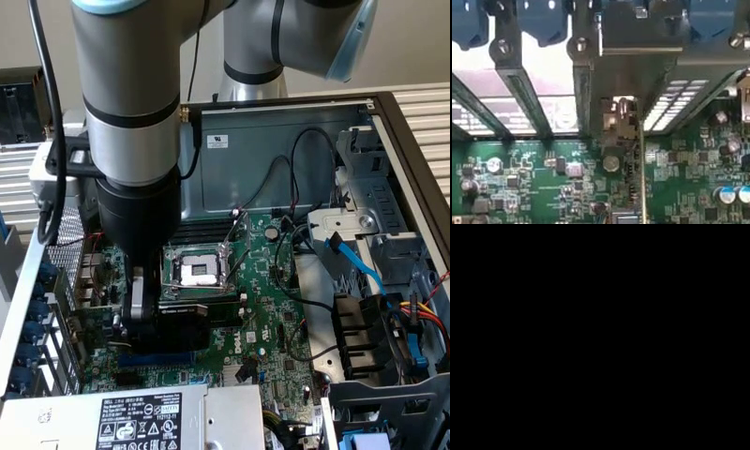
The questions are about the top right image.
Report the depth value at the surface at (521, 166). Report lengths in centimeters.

22.1 cm from the camera.

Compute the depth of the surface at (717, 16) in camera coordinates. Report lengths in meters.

Maybe 0.110 m.

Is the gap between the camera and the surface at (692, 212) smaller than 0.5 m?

yes

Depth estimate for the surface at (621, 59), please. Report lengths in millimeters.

119 mm.

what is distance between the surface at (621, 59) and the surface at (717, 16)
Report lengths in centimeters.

approx 2.6 cm

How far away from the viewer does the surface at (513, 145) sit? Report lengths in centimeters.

The camera is 22.4 cm from the surface at (513, 145).

